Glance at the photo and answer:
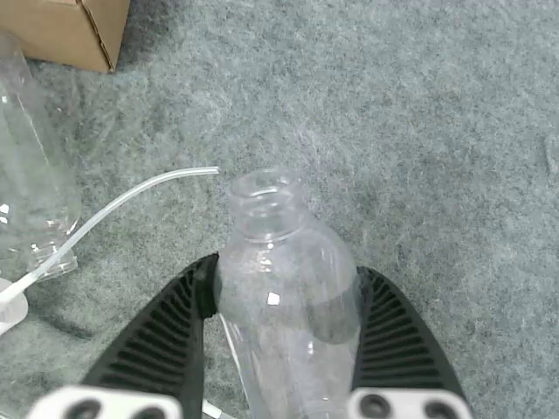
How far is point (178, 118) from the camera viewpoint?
0.21 meters

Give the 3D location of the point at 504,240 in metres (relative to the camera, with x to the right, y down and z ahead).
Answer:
(0.130, 0.018, 0.238)

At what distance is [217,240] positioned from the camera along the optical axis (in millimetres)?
203

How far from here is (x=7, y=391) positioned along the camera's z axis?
169 millimetres

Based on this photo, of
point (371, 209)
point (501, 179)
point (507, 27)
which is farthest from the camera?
point (507, 27)

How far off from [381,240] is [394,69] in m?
0.11

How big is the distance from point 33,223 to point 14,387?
7.2 cm

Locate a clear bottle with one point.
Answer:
[265,218]

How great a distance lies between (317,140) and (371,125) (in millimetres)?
36

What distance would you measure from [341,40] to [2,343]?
0.24 m

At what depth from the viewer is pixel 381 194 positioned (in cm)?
22.7

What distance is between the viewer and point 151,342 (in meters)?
0.09

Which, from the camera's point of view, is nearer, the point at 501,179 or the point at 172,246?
the point at 172,246

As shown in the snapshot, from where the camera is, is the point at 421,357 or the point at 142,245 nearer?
the point at 421,357

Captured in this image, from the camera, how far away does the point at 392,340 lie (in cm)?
9.4

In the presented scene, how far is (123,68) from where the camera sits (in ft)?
0.69

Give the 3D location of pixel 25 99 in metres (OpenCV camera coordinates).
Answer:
(-0.131, -0.056, 0.196)

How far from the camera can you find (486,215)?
0.24 meters
